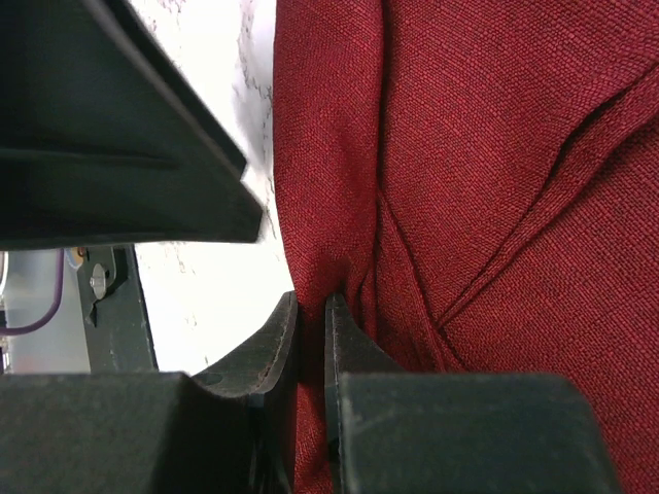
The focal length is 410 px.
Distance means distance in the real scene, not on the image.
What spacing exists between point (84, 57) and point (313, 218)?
73 millimetres

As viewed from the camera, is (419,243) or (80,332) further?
(80,332)

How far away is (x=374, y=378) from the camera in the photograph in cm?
3.5

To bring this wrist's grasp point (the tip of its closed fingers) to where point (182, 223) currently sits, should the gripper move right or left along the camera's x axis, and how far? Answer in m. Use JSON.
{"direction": "left", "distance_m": 0.037}

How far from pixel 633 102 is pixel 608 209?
25mm

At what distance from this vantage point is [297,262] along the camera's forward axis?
0.136 metres

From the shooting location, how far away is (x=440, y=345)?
128 millimetres

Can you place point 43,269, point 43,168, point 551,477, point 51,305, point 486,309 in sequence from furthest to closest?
point 43,269, point 51,305, point 486,309, point 43,168, point 551,477

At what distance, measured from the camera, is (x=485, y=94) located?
4.63 inches

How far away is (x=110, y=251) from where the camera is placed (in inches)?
12.70

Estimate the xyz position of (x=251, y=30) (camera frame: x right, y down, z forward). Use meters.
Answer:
(-0.041, -0.111, 0.203)

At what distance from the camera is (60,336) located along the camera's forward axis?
1.465 ft

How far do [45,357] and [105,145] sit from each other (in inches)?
20.30

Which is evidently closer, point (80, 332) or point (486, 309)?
point (486, 309)

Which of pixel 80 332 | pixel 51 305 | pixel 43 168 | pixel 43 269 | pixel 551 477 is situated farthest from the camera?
pixel 43 269

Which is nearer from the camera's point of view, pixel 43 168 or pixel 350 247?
pixel 43 168

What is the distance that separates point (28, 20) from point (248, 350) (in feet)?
0.271

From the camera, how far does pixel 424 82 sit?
0.427 feet

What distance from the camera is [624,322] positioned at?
98 millimetres

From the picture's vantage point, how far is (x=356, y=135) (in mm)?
133

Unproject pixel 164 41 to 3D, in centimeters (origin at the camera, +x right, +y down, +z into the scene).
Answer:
(-11.4, -14.1, 27.1)

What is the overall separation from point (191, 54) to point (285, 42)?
0.136m

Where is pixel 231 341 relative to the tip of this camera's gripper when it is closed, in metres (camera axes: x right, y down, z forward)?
(-0.049, 0.030, 0.070)

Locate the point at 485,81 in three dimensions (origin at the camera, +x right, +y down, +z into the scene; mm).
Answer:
(45, -49, 117)

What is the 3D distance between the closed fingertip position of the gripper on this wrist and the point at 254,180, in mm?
83

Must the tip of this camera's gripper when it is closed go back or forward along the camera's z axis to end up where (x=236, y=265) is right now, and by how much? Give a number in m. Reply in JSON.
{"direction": "forward", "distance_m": 0.066}

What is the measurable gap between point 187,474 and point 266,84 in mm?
186
